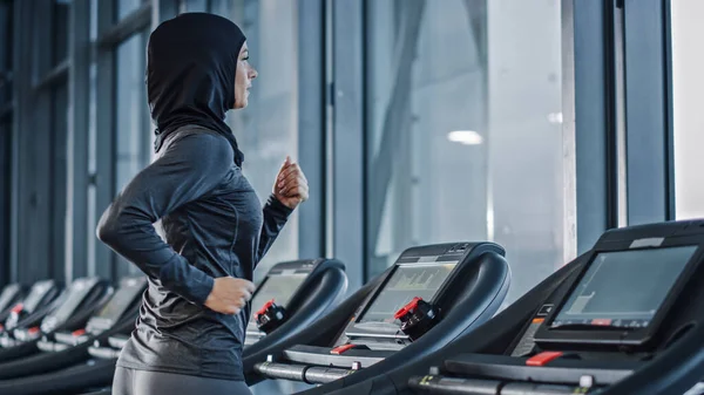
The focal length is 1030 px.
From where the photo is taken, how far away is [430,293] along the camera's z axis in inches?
99.5

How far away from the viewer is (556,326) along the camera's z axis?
6.48ft

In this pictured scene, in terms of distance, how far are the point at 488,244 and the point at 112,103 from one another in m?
5.21

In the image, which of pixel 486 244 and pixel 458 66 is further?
pixel 458 66

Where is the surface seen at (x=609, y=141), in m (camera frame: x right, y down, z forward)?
(0.68, -0.15, 2.73)

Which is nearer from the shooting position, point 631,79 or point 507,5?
point 631,79

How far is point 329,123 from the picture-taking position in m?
4.18

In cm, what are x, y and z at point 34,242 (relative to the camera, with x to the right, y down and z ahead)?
(-270, 38, 878)

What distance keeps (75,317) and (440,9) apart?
2514mm

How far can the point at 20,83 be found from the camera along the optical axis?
29.3 feet

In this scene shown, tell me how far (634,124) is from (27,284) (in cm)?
621

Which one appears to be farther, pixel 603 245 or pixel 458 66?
pixel 458 66

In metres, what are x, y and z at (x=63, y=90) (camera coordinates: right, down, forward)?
(-2.43, -0.90, 8.72)

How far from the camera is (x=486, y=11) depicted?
3.54 metres

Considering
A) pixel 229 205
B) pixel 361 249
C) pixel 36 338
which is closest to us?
pixel 229 205

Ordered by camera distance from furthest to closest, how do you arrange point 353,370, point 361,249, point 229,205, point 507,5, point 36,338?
point 36,338 → point 361,249 → point 507,5 → point 353,370 → point 229,205

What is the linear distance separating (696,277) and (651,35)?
1.07 m

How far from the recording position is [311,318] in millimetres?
3062

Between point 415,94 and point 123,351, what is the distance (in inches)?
87.9

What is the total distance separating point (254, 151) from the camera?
5.14 m

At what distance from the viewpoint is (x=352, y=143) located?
13.5 ft

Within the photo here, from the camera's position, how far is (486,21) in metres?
3.53

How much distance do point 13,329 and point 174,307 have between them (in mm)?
4604
